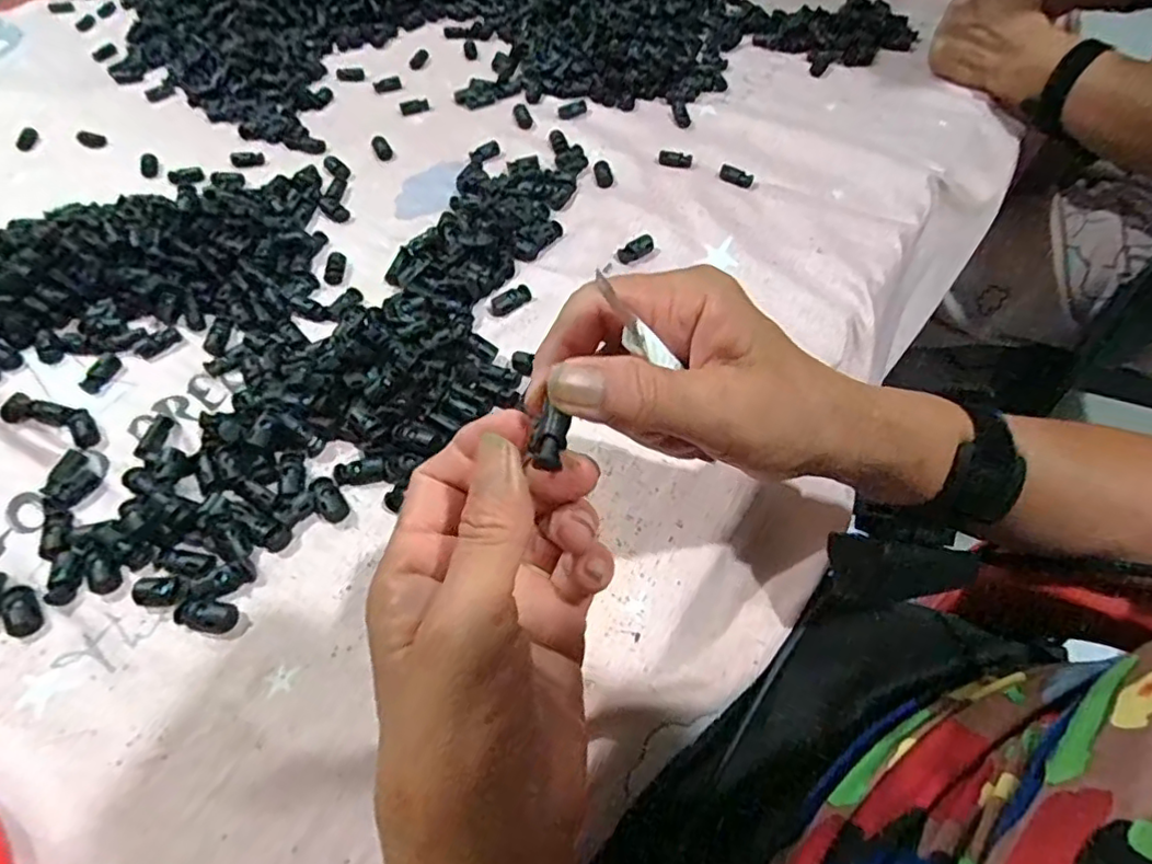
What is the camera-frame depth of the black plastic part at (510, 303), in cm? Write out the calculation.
Edge pixels: (489, 313), (529, 288)
True span across the view ≈ 3.2 cm
Apparent span = √((529 − 489)² + (313 − 288)²) = 47 px
Focal length ≈ 660 px
Depth = focal length × true span ÷ apparent span = 660 × 3.2 ÷ 47 = 44.9 cm
